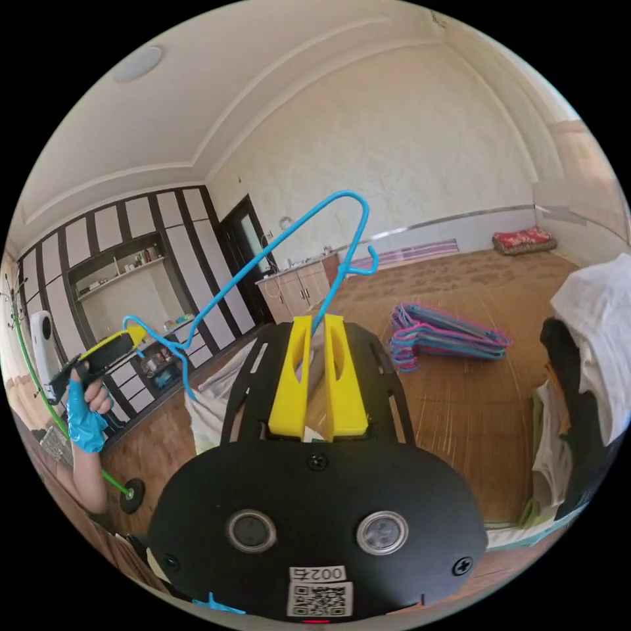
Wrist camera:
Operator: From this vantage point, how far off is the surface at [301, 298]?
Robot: about 2.83 m
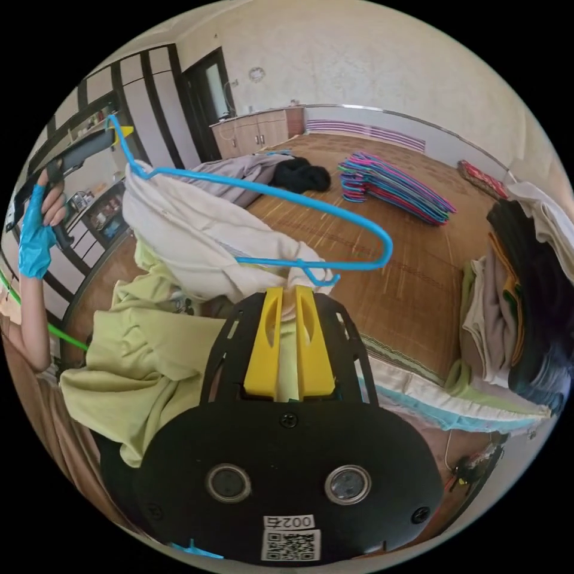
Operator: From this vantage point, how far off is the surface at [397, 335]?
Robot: about 0.29 m
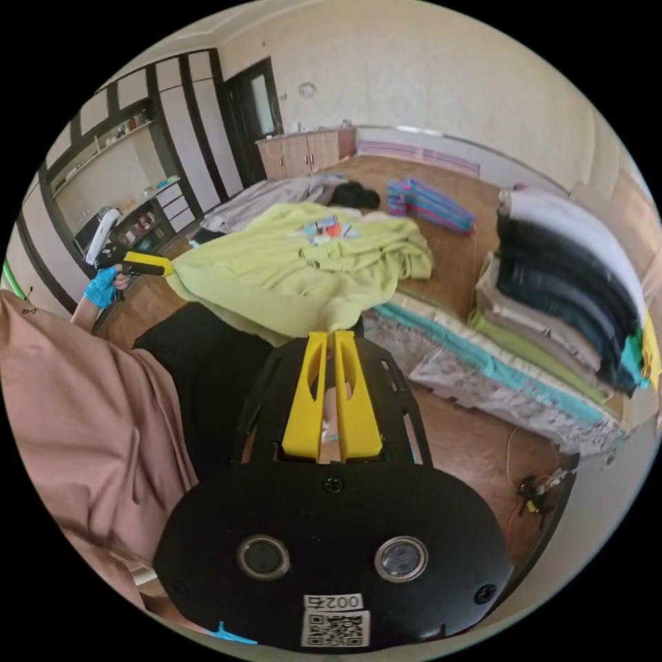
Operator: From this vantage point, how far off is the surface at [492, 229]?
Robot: about 0.77 m
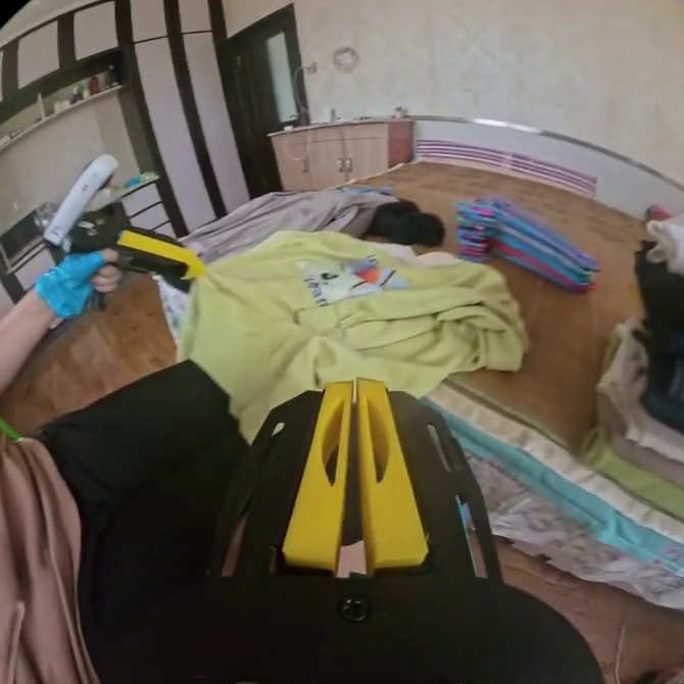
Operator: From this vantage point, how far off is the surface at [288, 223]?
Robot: about 1.07 m
